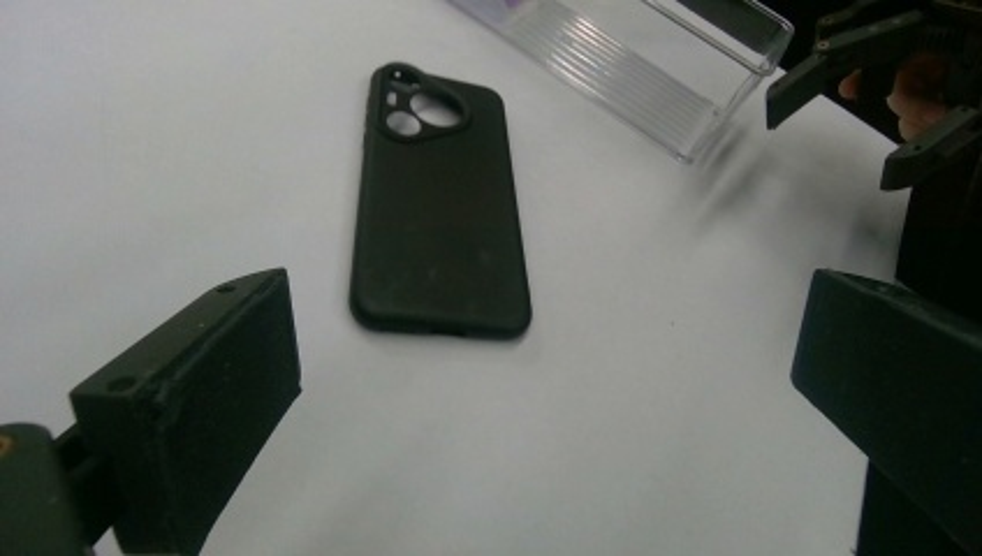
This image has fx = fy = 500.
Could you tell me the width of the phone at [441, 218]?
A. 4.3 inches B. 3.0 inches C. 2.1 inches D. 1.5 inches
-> B
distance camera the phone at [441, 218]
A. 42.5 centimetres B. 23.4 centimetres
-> B
